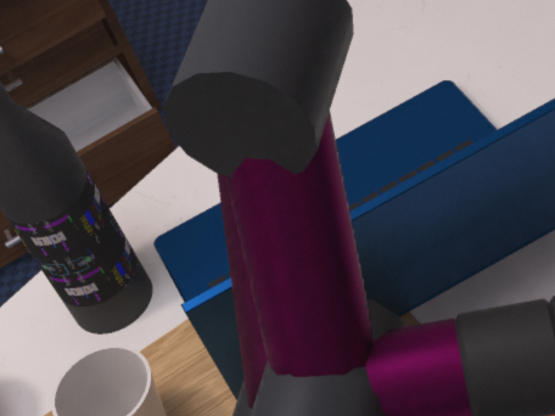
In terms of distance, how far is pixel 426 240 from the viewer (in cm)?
100.7

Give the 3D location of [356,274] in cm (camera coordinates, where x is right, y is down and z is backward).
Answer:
(3.9, 3.3, -66.9)

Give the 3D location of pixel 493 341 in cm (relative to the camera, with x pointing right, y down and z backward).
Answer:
(10.7, 6.6, -67.1)

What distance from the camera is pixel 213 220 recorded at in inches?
48.21

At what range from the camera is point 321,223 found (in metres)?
0.65

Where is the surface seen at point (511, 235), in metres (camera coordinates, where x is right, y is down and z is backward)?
(0.187, 0.022, -1.079)

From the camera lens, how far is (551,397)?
2.193 feet

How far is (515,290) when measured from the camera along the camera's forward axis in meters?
1.09

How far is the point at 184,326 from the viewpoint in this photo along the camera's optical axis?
45.90 inches

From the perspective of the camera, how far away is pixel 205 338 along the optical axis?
957 mm

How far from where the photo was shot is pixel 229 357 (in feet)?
3.29

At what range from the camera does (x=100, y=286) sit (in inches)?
45.12
